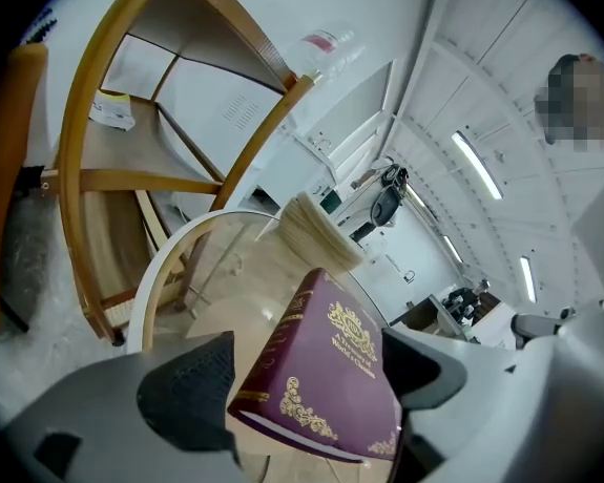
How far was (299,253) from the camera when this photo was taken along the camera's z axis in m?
0.318

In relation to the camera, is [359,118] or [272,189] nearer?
[272,189]

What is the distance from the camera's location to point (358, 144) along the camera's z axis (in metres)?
3.351

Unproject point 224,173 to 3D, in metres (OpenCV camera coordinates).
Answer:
(-0.366, -0.320, 0.683)

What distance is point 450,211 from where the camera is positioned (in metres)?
3.691

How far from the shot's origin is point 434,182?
3.517 metres

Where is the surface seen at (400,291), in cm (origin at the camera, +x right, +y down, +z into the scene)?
(227.5, 114.1, 314.6)

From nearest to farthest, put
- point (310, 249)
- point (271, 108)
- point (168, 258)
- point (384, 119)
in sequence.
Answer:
point (168, 258)
point (310, 249)
point (271, 108)
point (384, 119)

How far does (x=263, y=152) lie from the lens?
73.7 cm

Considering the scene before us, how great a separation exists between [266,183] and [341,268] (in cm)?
143.9

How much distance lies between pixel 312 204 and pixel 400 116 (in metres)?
4.047

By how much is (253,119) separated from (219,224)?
610 mm

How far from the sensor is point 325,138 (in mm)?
1730

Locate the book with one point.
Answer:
(323, 371)

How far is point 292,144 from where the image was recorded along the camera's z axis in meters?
1.388

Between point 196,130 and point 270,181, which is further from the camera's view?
point 270,181

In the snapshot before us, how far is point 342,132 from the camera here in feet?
8.603

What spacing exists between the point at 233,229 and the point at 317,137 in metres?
1.835
